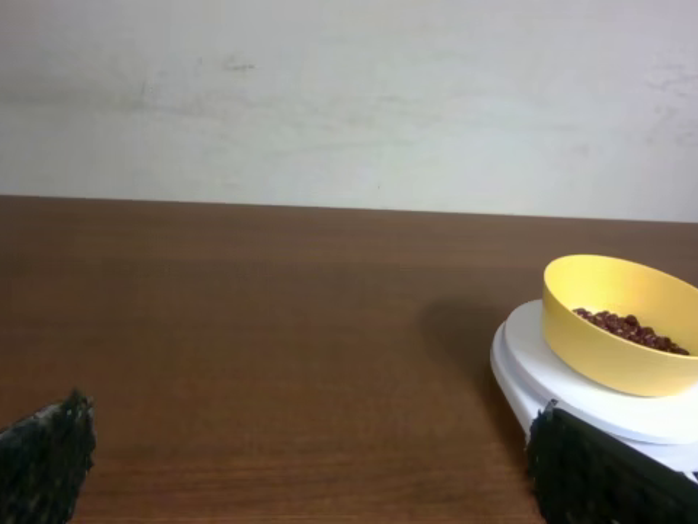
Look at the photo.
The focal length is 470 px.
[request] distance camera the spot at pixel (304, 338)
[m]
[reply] 0.389
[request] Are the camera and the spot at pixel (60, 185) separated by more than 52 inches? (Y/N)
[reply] N
